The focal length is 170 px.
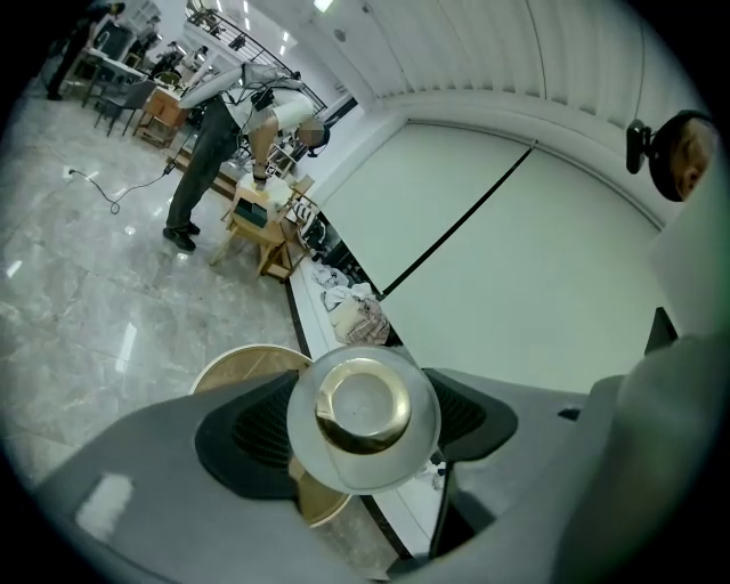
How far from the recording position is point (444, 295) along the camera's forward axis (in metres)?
1.025

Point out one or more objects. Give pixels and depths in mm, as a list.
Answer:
- container (363, 416): 83 mm

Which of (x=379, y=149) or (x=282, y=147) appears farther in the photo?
(x=282, y=147)

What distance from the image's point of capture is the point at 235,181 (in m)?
2.179

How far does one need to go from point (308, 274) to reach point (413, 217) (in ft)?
3.486

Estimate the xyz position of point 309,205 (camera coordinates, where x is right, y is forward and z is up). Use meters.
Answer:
(-0.687, 1.988, 1.033)

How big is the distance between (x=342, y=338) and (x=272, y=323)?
64.9 centimetres

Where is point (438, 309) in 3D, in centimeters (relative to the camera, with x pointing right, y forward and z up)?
(46.2, 102.1, -13.5)

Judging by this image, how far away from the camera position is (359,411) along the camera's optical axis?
0.276 feet

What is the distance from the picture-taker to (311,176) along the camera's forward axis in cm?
250.4

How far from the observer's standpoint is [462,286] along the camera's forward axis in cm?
97.4

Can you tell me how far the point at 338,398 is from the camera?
87 millimetres

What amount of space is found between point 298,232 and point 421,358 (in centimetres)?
145.1

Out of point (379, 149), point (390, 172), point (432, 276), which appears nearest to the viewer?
point (432, 276)

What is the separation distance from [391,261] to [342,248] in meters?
0.725

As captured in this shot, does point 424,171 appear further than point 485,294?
Yes

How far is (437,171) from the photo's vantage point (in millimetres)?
1342

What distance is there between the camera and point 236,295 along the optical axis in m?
1.178
